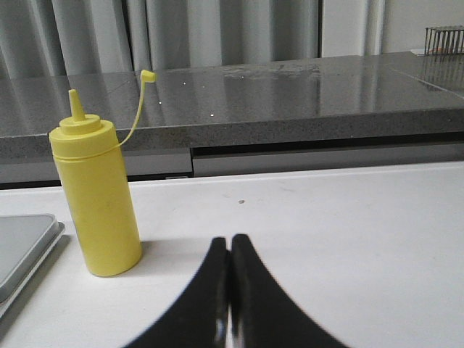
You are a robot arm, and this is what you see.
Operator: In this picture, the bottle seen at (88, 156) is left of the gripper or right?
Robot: Left
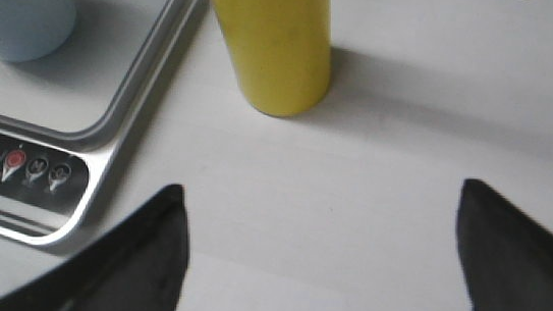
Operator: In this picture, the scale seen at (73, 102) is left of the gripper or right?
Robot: Left
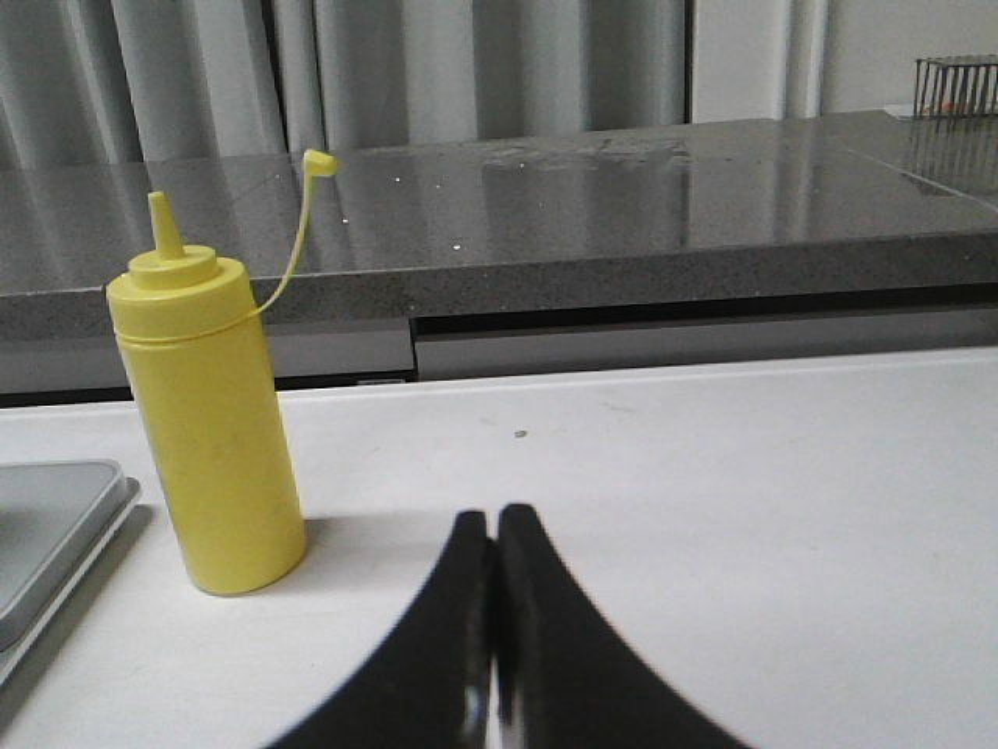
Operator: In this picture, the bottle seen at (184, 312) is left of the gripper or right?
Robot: Left
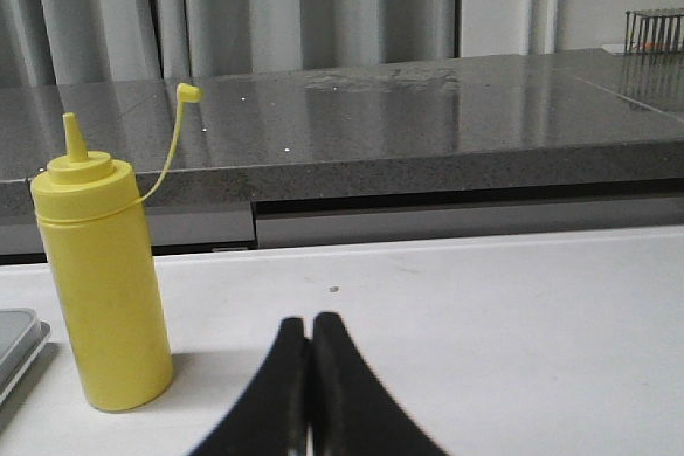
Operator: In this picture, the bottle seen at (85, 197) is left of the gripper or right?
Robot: Left
